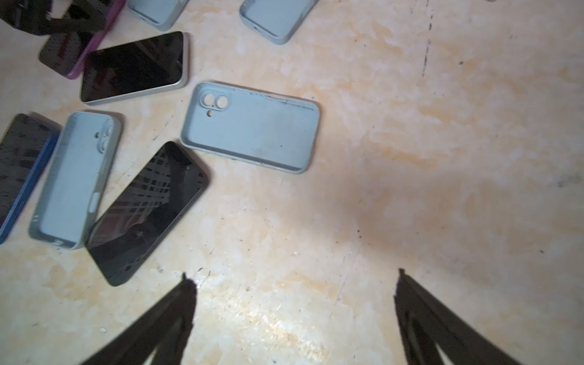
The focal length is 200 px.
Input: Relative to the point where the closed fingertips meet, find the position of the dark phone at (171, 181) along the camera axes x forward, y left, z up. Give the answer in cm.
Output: (12.7, 13.4, 4.6)
